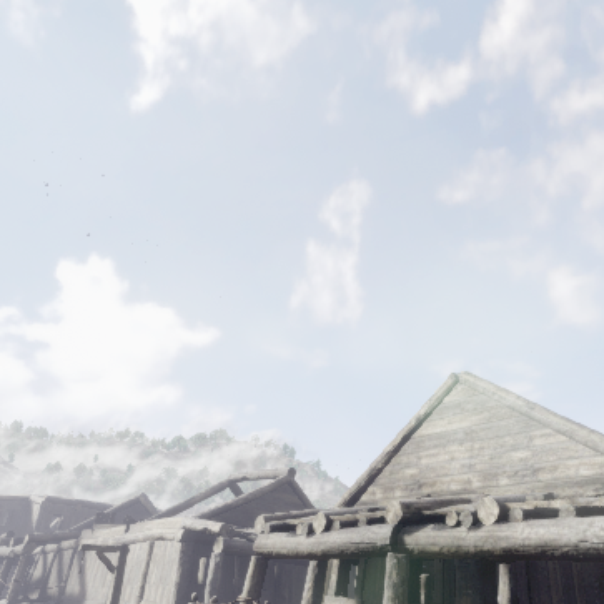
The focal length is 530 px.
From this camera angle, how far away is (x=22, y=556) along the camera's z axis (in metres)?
23.0

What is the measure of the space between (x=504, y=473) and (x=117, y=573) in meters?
12.6

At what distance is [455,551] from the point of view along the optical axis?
8.48 meters

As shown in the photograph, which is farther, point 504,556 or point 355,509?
point 355,509

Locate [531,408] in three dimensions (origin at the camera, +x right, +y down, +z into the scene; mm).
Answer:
(4854, 2361, 10960)

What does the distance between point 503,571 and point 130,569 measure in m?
14.1

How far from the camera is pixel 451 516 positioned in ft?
29.3

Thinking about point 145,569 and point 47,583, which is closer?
point 145,569

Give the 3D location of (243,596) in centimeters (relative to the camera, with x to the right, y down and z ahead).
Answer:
(-133, 695, 1183)

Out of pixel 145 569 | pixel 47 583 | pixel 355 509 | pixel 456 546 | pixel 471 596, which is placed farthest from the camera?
pixel 47 583

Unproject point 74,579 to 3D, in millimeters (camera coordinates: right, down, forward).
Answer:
(-10251, 12784, 23230)

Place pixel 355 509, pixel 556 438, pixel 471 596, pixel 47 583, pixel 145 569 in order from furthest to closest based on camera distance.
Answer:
pixel 47 583
pixel 145 569
pixel 355 509
pixel 556 438
pixel 471 596

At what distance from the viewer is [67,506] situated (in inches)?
1320

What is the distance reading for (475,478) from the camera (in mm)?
11418

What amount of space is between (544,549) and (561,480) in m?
2.94

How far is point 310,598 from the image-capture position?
12.9 meters

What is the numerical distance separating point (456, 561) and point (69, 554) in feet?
70.6

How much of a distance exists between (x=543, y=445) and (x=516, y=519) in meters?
2.95

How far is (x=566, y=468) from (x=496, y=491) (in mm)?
1593

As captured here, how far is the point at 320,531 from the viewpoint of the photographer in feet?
36.2

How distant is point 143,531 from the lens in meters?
20.8

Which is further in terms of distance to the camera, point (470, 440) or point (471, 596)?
point (470, 440)

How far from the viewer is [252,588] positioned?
39.0 feet
